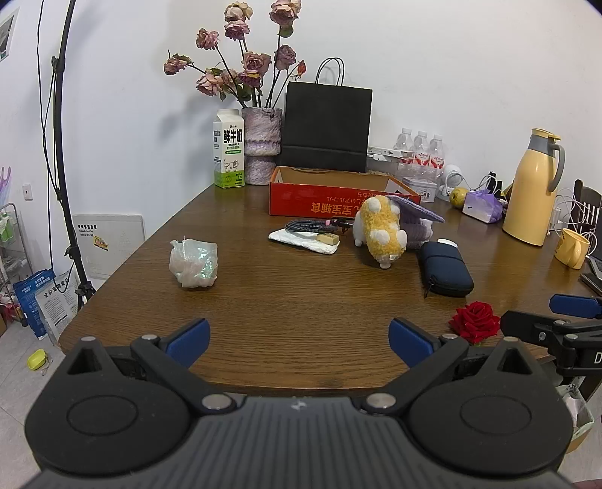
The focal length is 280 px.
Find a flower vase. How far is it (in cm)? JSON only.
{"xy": [262, 123], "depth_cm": 76.3}
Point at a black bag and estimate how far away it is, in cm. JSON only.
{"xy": [327, 119], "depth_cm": 77.3}
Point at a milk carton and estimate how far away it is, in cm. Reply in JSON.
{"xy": [228, 126], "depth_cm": 73.2}
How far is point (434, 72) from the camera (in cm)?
77.4
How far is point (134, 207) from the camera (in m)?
1.00
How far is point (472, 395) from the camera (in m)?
0.05
